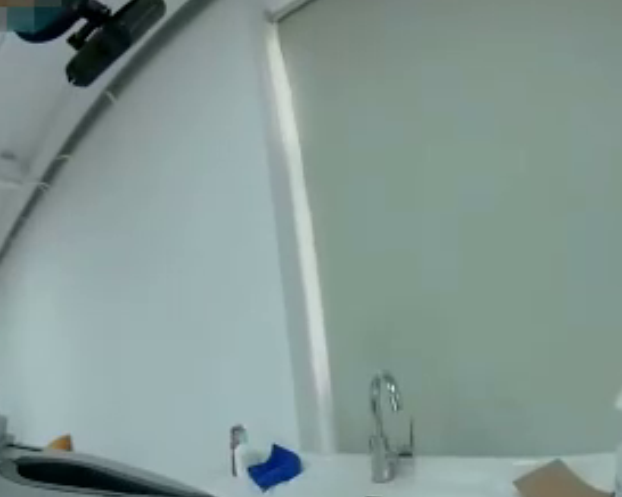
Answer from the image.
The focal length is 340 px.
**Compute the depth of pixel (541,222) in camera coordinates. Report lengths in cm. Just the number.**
84

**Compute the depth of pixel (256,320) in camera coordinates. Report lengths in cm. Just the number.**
100

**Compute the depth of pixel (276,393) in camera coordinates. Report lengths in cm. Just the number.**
91

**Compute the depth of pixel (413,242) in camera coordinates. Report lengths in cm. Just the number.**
99

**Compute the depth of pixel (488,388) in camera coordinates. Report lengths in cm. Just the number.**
79

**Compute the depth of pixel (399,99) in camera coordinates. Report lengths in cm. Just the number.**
112

